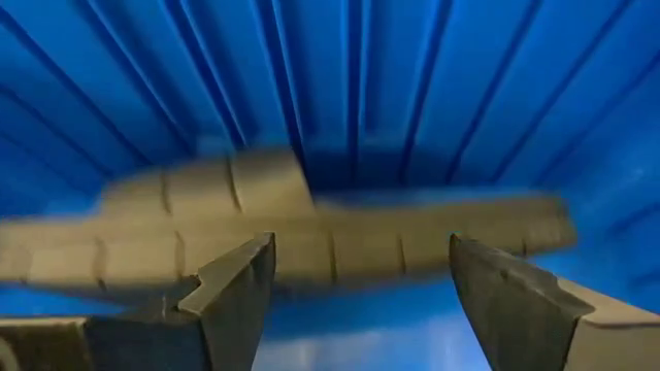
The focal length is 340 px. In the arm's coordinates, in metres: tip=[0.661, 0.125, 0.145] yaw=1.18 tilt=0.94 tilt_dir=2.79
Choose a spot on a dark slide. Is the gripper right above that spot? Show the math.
Dark slide: pixel (309, 232)
Where the gripper would land: (363, 262)
Gap right in the image ≈ -0.019 m
Gap up in the image ≈ 0.009 m
Image right, in the arm's axes = (cos(yaw), sin(yaw)) = (cos(1.18), sin(1.18)) = (0.381, 0.925)
Image up, in the arm's axes = (-sin(yaw), cos(yaw)) = (-0.925, 0.381)
Move = gap right · image right + gap up · image up = -0.019 · (0.381, 0.925) + 0.009 · (-0.925, 0.381) = (-0.016, -0.014) m
Goal = tip + move = (0.661, 0.125) + (-0.016, -0.014) = (0.645, 0.111) m
Distance to move = √((-0.016)² + (-0.014)²) = 0.021 m
Lined up (within 0.02 m)? 0.021 ≥ 0.02, so no
